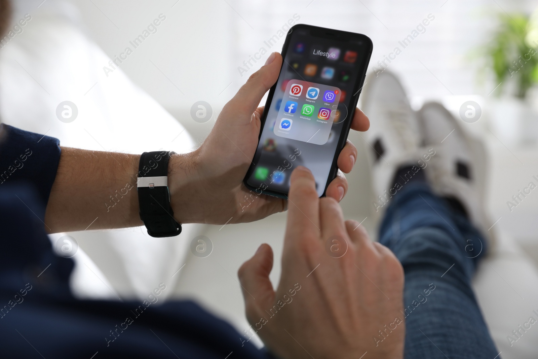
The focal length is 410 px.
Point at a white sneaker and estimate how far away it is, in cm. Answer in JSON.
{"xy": [456, 164], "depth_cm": 68.7}
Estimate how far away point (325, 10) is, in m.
0.967
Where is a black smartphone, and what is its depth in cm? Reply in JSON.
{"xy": [309, 108], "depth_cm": 31.5}
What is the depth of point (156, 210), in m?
0.325
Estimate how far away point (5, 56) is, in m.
0.382
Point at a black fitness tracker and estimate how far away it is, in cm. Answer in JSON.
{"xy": [156, 194], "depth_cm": 32.4}
